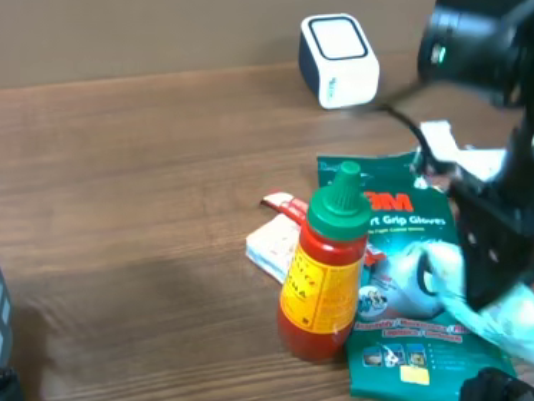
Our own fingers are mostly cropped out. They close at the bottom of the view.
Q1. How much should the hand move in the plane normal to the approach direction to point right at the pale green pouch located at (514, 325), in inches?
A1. Right: 7.6 in / down: 5.6 in

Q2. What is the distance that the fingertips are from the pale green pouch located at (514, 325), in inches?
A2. 12.3 in

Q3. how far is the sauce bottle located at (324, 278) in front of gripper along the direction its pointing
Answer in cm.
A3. 19.8 cm

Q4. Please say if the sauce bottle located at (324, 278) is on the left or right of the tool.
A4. Right

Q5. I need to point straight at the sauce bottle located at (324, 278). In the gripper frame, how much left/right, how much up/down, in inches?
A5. Right: 2.0 in / down: 3.8 in

